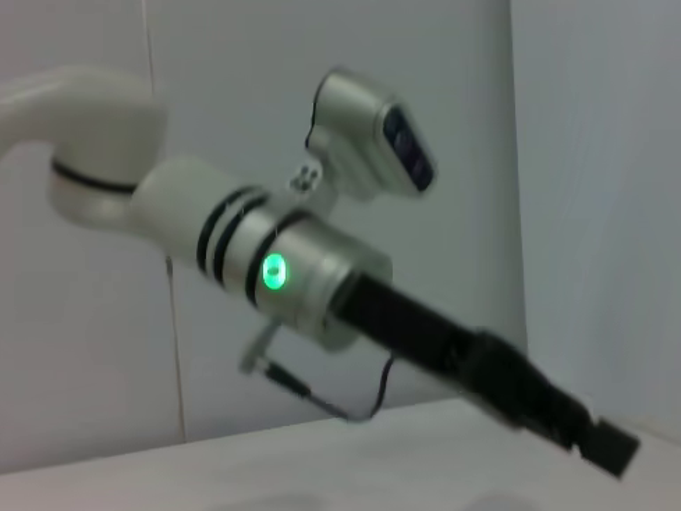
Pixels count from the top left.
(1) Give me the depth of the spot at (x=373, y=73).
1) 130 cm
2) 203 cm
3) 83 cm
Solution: 3
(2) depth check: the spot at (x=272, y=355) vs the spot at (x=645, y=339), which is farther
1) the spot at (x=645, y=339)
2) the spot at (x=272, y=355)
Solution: 2
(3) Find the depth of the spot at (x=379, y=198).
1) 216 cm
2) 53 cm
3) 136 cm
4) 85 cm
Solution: 4
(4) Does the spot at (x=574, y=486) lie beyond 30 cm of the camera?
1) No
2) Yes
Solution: 2
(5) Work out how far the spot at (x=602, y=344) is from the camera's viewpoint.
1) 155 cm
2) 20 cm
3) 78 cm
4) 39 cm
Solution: 3
